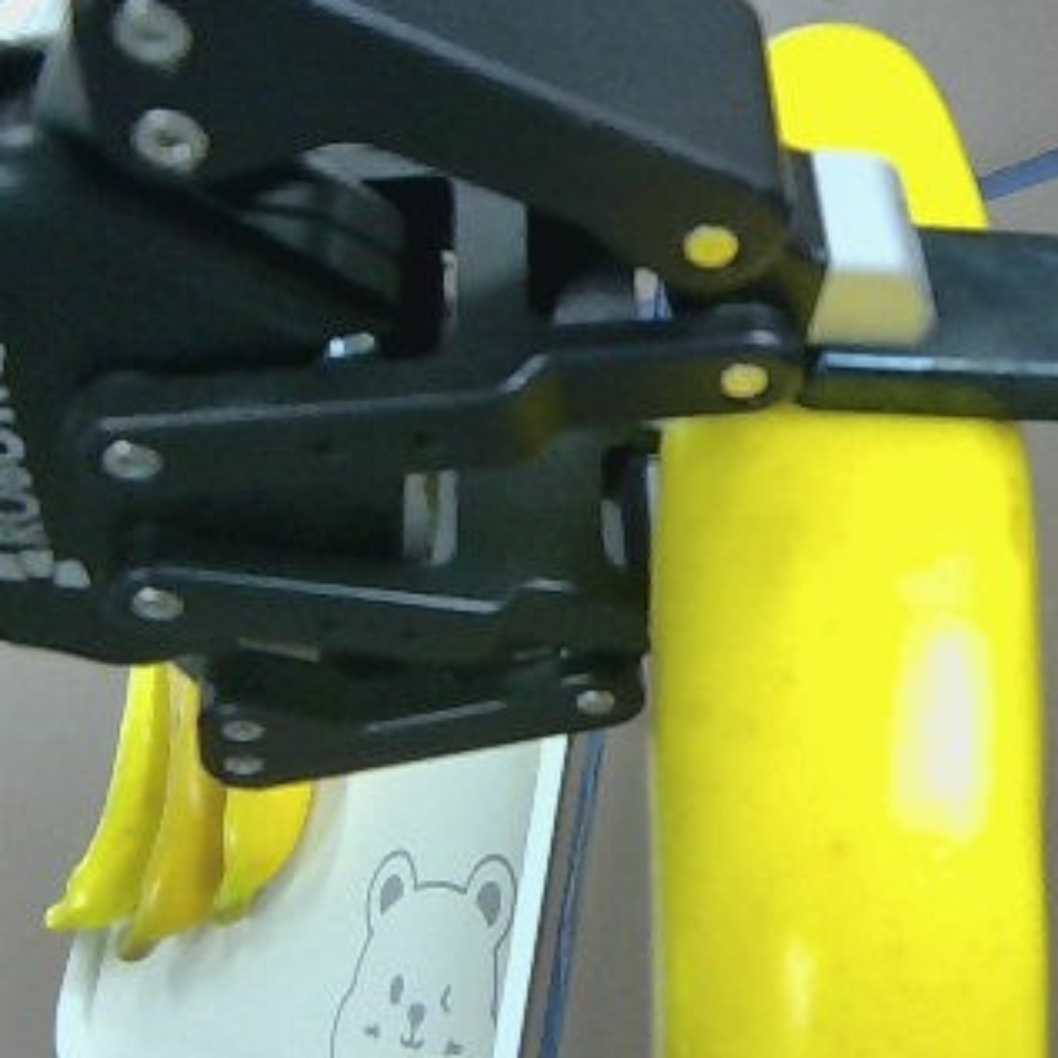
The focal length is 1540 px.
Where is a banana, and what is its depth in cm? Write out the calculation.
Pixel: (101, 889)
Edges: (83, 929), (166, 690)
Apparent size = √((166 − 83)² + (929 − 690)²) = 253 px
Actual size ≈ 12.2 cm
Depth = focal length × actual size / apparent size = 1540 × 12.2 / 253 = 74.3 cm
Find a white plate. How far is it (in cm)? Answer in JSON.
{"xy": [338, 1029], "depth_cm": 59.2}
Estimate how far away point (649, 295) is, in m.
0.168
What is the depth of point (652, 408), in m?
0.163
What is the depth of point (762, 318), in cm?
15.8
